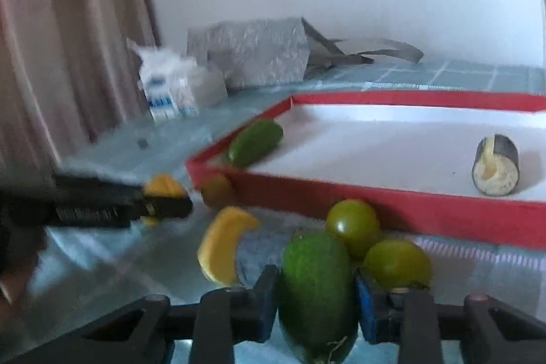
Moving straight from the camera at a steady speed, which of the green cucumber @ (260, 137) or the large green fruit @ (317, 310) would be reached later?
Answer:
the green cucumber
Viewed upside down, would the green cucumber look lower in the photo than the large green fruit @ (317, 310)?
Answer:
yes
